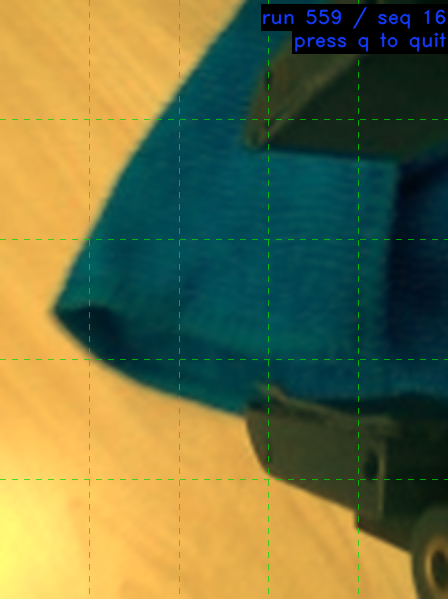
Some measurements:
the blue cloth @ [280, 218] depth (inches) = 6
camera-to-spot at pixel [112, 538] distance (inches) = 8
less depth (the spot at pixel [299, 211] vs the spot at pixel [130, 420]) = spot at pixel [299, 211]
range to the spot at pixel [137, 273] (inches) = 7
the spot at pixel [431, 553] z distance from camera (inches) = 3
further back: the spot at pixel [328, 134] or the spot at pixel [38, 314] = spot at pixel [38, 314]
